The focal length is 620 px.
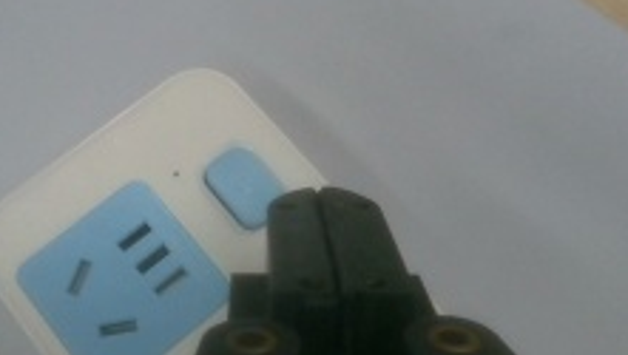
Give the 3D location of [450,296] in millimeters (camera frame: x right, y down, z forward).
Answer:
(36, 32, 168)

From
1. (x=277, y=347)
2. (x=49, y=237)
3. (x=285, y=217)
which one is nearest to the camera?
(x=277, y=347)

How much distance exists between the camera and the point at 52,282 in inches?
4.97

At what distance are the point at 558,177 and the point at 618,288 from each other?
0.112 ft

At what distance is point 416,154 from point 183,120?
2.77 inches

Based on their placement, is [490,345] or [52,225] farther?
[52,225]

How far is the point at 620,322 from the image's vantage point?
0.563 ft

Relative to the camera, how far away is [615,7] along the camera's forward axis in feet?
0.756

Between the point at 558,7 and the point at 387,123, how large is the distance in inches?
2.70

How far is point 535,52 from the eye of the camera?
0.636 ft

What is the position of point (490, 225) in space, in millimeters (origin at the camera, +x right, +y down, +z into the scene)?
(48, 14, 175)

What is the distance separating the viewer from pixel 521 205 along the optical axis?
17.8 centimetres

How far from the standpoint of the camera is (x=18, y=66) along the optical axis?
0.565 ft

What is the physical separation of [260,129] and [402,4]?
7.6 cm

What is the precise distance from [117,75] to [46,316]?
78 mm

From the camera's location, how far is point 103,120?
170 millimetres

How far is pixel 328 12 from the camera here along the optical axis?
18.9 centimetres

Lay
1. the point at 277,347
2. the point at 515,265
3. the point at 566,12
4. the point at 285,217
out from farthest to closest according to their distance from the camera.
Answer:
the point at 566,12
the point at 515,265
the point at 285,217
the point at 277,347

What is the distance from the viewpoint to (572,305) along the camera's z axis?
17.1 cm

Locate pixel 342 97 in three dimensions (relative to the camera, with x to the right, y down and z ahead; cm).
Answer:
(0.8, -2.3, 18.2)

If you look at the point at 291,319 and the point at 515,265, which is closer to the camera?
the point at 291,319

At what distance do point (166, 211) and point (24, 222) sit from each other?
0.102 feet

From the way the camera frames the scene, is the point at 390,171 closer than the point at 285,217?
No
